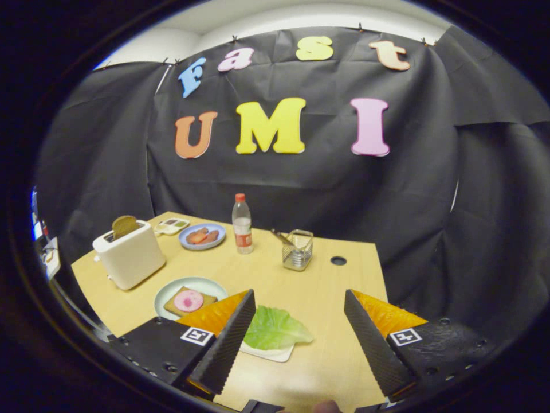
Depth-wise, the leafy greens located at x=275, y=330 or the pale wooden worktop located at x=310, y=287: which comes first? The leafy greens is closer.
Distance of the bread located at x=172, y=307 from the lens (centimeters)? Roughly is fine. 32 centimetres.
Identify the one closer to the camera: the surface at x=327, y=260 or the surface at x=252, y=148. The surface at x=327, y=260, it seems.
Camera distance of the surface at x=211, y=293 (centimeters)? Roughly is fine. Somewhere near 41 centimetres.
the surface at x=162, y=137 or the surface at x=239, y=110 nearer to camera Looks like the surface at x=239, y=110.
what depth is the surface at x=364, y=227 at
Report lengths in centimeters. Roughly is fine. Estimated at 78 centimetres.
